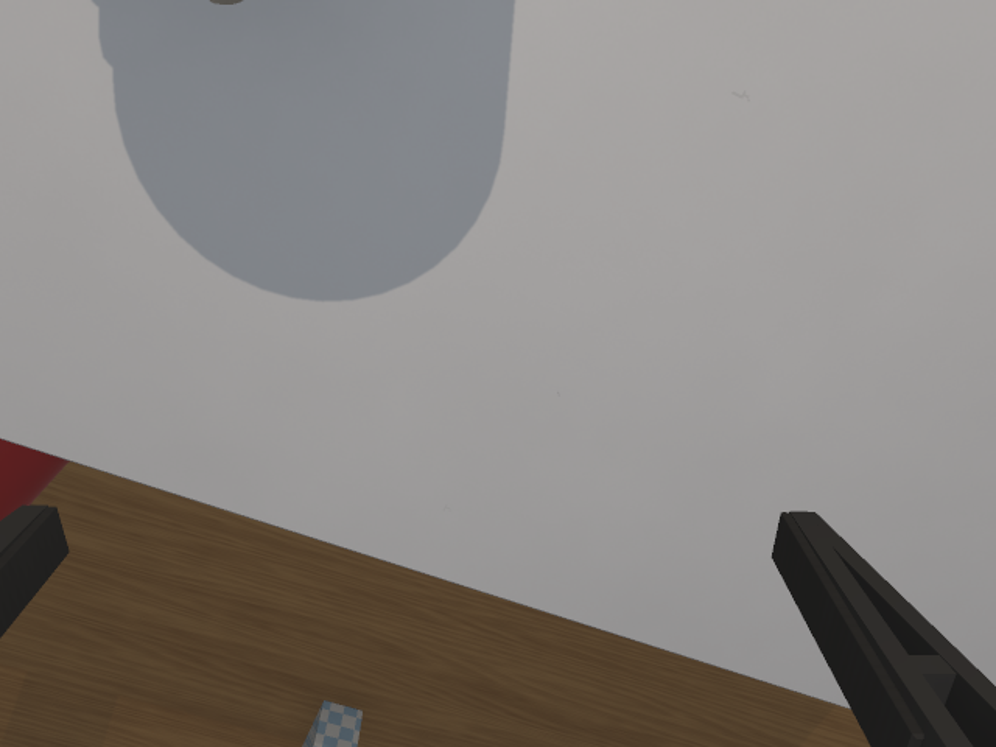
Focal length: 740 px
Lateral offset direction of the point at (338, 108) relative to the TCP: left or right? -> Left, no doubt.
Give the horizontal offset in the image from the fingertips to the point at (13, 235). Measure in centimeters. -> Just about 10 cm left.
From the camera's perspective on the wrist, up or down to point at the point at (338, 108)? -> It's up.
